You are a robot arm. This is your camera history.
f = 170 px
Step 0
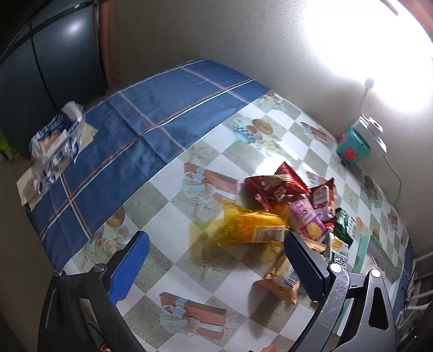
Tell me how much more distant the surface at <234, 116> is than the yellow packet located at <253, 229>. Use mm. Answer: About 143 millimeters further away.
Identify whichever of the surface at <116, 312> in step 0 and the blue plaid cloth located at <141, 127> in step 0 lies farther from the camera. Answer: The blue plaid cloth located at <141, 127> in step 0 is the more distant one.
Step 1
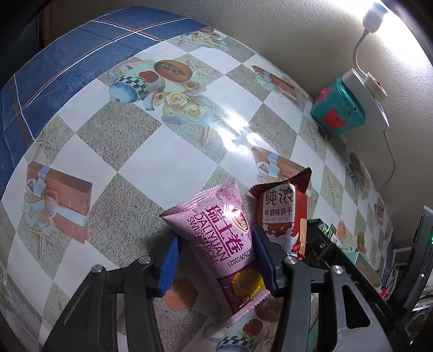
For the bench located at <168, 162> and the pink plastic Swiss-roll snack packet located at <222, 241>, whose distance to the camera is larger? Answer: The bench is the farther one.
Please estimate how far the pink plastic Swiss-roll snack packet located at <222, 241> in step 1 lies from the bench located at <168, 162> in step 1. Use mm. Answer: Around 77 millimeters.
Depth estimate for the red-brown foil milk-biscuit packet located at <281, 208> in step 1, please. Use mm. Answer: Maybe 124 millimeters.
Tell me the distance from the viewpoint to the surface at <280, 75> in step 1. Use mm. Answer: Estimated at 236 millimeters.
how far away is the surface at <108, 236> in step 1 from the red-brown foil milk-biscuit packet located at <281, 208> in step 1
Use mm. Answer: About 136 millimeters apart.
